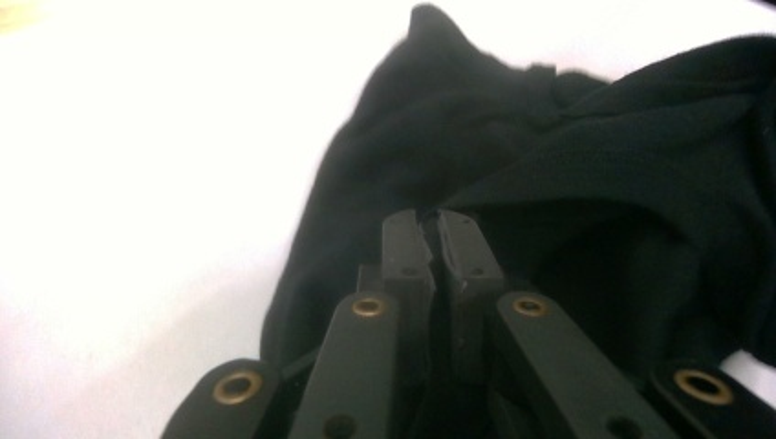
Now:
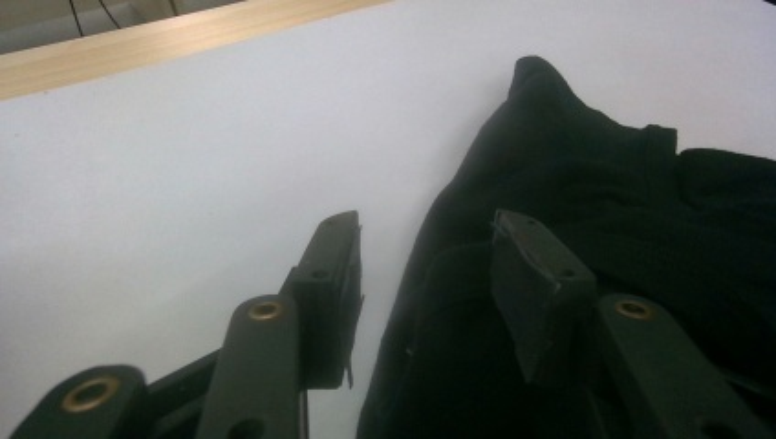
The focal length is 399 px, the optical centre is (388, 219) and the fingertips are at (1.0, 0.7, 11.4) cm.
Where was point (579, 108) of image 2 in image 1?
[468, 51]
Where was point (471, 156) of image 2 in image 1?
[366, 95]
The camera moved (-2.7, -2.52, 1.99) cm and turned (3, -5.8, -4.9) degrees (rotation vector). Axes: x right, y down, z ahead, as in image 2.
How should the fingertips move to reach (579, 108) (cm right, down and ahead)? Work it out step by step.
Same point in image 1: (468, 51)
Lens distortion: small
With the camera's turn undone = (468, 51) rotated by (-3, 5.8, 4.9) degrees = (522, 80)
Shift in x = 522 - 579 = -57 px
Pixels from centre = 522 - 388 = 134 px
Depth = (focal length * move right - pixels from centre * move ahead) / shift = (399 * (-2.7) - 134 * 1.99) / (-57) = (-1077.3 - 266.66) / (-57) = -1343.96 / (-57) = 23.6 cm
Right of the camera = (x - centre x) * depth / focal length = (579 - 388) * 23.6 / 399 = 11.3 cm
Down from the camera = (y - centre y) * depth / focal length = (108 - 219) * 23.6 / 399 = -6.6 cm
From the fingertips = (right, down, depth) - fingertips = (11.3, -6.6, 23.6) - (1.0, 0.7, 11.4) = (10.3, -7.3, 12.2) cm
Between the fingers? no
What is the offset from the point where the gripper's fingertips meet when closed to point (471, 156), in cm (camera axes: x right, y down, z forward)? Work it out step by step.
Same point in image 1: (366, 95)
Lens distortion: small
With the camera's turn undone = (366, 95) rotated by (-3, 5.8, 4.9) degrees = (416, 118)
Shift in x = 416 - 471 = -55 px
Pixels from centre = 416 - 388 = 28 px
Depth = (focal length * move right - pixels from centre * move ahead) / shift = (399 * (-2.7) - 28 * 1.99) / (-55) = (-1077.3 - 55.72) / (-55) = -1133.02 / (-55) = 20.6 cm
Right of the camera = (x - centre x) * depth / focal length = (471 - 388) * 20.6 / 399 = 4.3 cm
Down from the camera = (y - centre y) * depth / focal length = (156 - 219) * 20.6 / 399 = -3.3 cm
From the fingertips = (right, down, depth) - fingertips = (4.3, -3.3, 20.6) - (1.0, 0.7, 11.4) = (3.3, -4.0, 9.2) cm
Between the fingers? no
